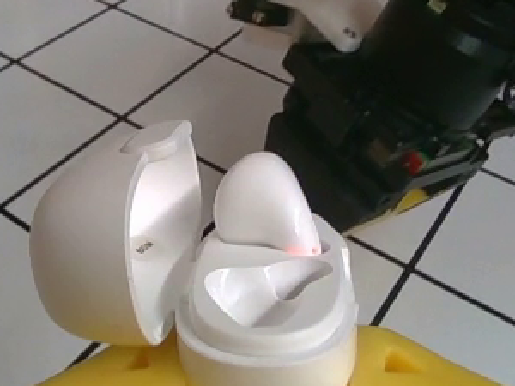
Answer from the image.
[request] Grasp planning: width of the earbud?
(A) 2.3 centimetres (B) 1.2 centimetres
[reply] (B) 1.2 centimetres
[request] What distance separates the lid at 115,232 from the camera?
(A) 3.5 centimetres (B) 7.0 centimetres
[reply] (B) 7.0 centimetres
